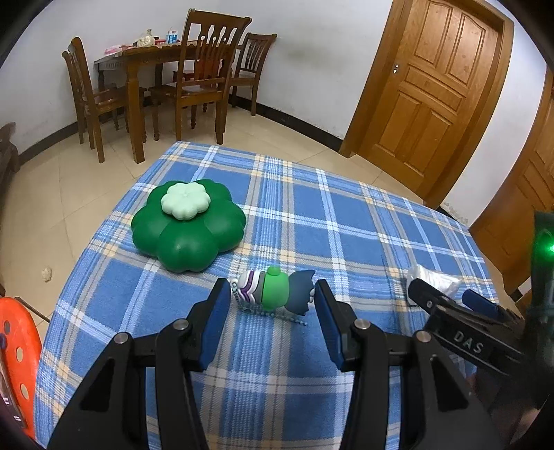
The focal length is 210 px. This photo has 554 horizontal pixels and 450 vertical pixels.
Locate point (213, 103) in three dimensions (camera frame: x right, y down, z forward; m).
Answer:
(-0.695, -1.438, 2.064)

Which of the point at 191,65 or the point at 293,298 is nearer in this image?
the point at 293,298

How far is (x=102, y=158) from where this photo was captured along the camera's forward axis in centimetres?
104.5

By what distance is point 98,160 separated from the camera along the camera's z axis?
3.410 ft

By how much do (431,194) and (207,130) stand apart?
193.9 centimetres

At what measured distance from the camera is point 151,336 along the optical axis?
0.216ft

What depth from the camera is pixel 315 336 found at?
135 mm

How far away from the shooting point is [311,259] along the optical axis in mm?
182

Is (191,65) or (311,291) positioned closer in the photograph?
(311,291)

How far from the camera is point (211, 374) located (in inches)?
4.10

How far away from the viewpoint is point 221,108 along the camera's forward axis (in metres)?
1.246

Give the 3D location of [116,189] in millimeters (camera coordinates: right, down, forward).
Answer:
(-884, -220, 937)

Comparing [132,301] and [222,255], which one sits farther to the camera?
[222,255]

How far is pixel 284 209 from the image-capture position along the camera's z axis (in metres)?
0.219

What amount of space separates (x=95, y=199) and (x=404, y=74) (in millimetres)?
2330

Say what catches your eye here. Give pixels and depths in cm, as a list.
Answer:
- green flower-shaped bin [188,225]: 14.5 cm

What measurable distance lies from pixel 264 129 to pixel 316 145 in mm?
480

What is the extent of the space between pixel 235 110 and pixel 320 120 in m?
0.941
